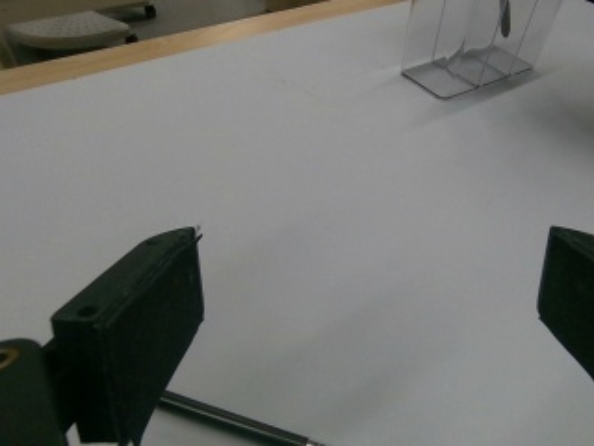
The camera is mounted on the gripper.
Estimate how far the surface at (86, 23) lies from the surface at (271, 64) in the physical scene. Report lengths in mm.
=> 1636
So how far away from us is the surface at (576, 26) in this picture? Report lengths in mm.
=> 442
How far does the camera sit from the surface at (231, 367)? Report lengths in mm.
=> 181
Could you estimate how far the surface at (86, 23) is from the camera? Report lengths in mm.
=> 1646
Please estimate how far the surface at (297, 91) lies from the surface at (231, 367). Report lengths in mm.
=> 240
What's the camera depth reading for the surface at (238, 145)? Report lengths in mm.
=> 292
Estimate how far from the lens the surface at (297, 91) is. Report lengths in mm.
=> 343
